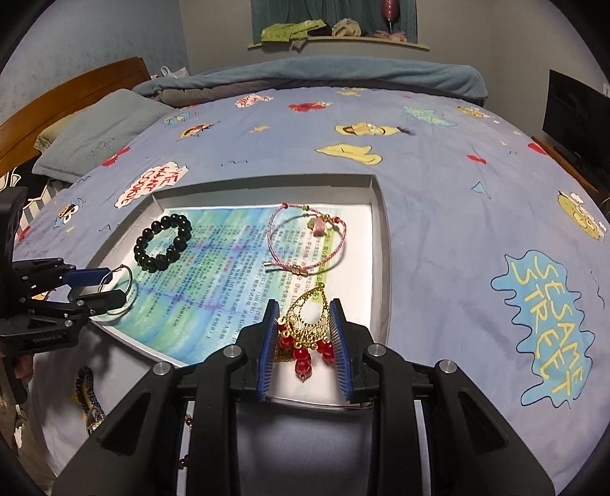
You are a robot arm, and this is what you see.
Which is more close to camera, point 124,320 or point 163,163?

Point 124,320

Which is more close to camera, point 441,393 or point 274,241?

Point 441,393

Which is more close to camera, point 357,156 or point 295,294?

Point 295,294

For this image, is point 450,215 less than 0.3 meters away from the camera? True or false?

True

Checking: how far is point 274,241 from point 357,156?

0.197 meters

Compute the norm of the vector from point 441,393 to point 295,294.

0.126 meters

